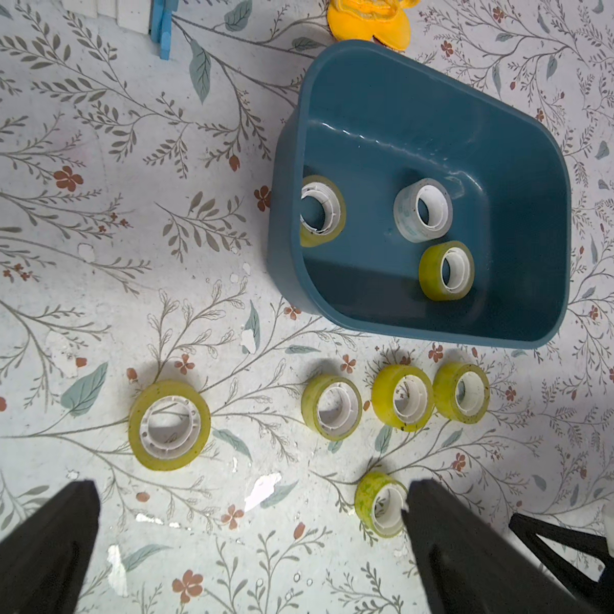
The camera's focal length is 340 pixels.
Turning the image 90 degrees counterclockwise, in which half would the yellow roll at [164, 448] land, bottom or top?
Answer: Bottom
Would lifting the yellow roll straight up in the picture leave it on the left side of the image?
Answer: Yes
